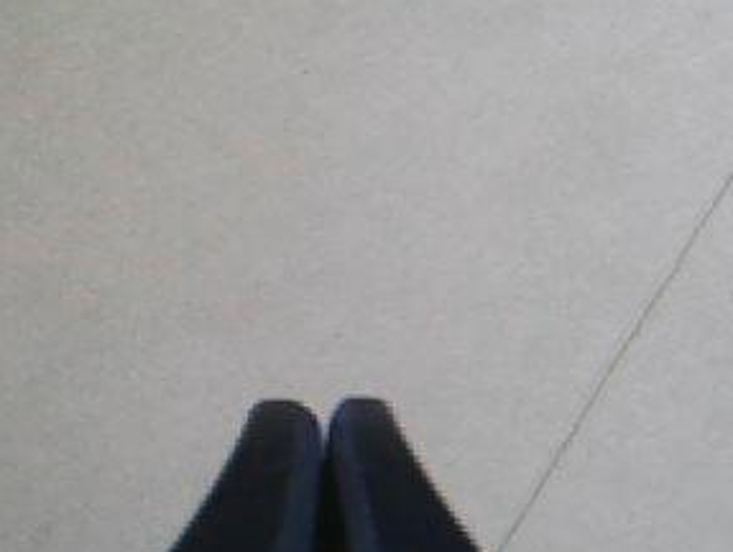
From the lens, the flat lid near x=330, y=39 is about 32.2 centimetres away.
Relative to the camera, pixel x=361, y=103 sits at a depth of 31.2 centimetres.
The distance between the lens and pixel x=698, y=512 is 26.9 centimetres.
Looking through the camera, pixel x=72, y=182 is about 28.7 centimetres away.
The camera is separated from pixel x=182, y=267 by 28.0 centimetres.
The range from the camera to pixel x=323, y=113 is 30.9 centimetres.
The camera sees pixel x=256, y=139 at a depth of 30.2 centimetres.
